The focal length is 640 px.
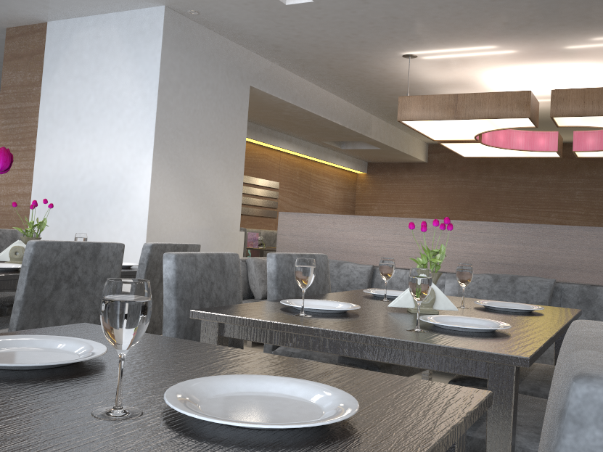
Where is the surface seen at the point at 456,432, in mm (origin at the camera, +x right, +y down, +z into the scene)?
(170, 227, 720)

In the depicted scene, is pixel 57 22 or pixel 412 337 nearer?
pixel 412 337

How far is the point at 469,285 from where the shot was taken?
4.42 metres

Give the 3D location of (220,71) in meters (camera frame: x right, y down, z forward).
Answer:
(-0.70, -1.34, 5.50)

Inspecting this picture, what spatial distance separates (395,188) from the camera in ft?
36.6

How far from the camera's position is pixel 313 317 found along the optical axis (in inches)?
61.5

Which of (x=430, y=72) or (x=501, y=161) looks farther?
(x=501, y=161)

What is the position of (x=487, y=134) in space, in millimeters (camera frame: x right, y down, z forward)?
(1978, -974, 6784)

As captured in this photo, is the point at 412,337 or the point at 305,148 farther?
the point at 305,148

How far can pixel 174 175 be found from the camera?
504cm

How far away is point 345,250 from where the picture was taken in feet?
16.9

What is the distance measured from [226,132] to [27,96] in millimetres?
1740

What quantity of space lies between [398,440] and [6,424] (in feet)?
1.25

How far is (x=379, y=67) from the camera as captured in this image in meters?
6.20

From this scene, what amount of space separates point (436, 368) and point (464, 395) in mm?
449

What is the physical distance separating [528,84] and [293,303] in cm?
552

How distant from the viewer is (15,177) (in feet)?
18.1

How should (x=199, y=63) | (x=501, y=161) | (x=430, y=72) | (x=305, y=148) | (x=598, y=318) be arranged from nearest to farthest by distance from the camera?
(x=598, y=318) → (x=199, y=63) → (x=430, y=72) → (x=305, y=148) → (x=501, y=161)

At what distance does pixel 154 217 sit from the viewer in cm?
487

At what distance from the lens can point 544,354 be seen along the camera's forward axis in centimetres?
367

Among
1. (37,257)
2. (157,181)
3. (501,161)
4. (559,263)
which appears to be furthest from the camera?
(501,161)

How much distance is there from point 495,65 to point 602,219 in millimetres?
4833

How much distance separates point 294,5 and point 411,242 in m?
1.98
